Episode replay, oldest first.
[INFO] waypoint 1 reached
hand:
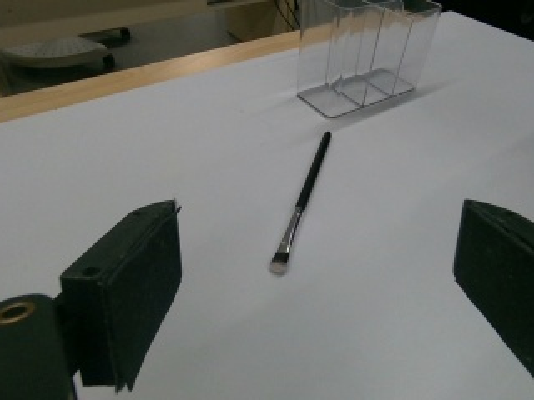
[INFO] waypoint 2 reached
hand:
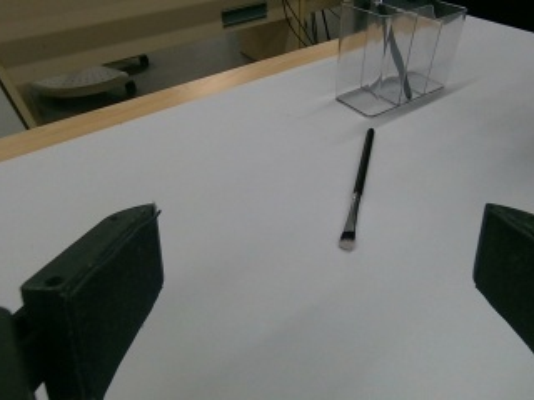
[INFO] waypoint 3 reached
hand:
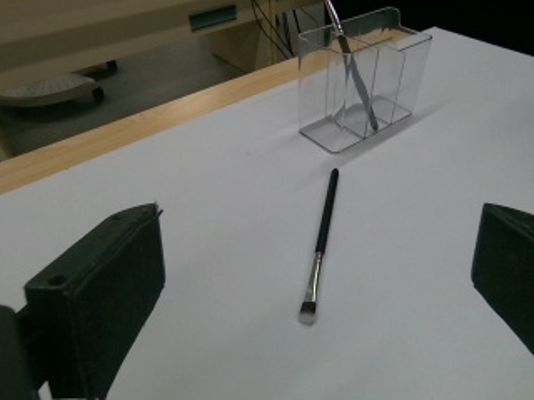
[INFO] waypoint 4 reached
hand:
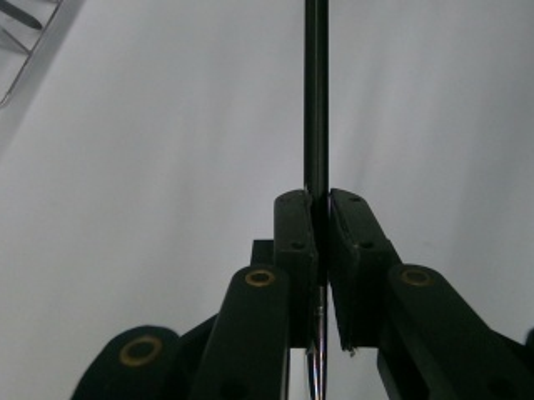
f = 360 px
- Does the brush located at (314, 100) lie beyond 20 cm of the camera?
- No
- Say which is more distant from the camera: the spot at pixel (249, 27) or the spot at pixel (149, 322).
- The spot at pixel (249, 27), I'd say.
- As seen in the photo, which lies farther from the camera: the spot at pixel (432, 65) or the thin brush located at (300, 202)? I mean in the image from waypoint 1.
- The farther one is the spot at pixel (432, 65).
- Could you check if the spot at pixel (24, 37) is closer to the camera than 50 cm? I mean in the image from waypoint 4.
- Yes
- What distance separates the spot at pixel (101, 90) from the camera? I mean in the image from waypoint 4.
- Looks like 23.3 cm.
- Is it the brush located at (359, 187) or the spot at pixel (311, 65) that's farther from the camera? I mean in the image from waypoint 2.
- The farther one is the spot at pixel (311, 65).
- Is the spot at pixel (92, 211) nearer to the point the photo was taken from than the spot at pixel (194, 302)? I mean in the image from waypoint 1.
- No
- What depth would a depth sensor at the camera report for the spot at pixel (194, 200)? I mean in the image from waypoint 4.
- Roughly 21.0 cm.
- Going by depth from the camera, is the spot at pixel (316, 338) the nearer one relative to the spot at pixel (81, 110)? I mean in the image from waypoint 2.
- Yes
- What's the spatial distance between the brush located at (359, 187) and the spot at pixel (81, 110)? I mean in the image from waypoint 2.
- Close to 176.7 cm.
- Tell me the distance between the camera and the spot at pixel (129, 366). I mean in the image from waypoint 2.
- It's roughly 19.8 cm from the lens.
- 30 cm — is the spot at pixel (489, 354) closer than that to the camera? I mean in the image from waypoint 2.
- Yes
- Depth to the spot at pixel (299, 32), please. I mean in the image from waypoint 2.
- Its depth is about 166.8 cm.
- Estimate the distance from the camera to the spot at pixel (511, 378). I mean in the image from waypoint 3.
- Depth: 19.6 cm.
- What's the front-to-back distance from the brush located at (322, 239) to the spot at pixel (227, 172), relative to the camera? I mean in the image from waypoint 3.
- It's 7.5 cm farther away.
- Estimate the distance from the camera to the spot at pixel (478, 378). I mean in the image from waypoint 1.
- The spot at pixel (478, 378) sits about 17.8 cm away.
